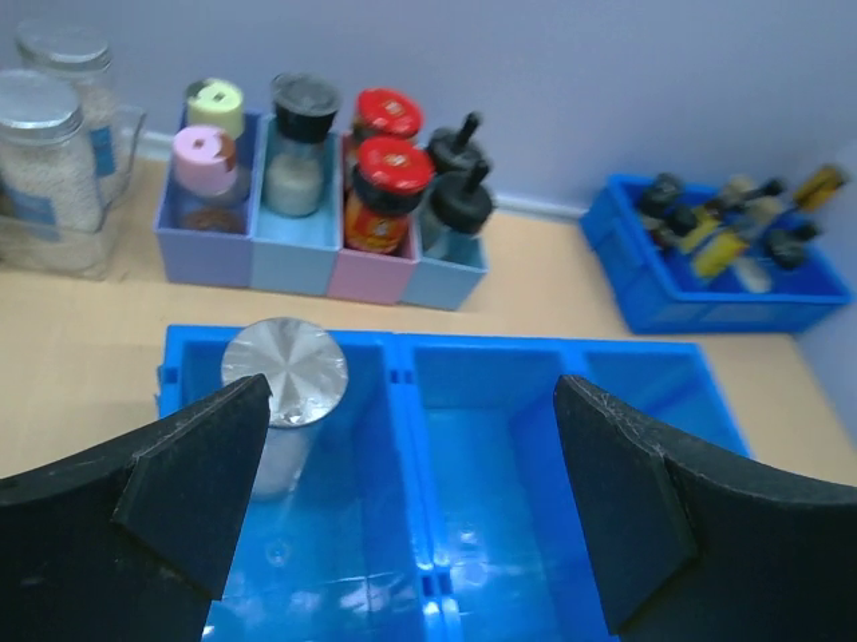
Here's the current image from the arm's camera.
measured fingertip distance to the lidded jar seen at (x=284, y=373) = 15.4 cm.
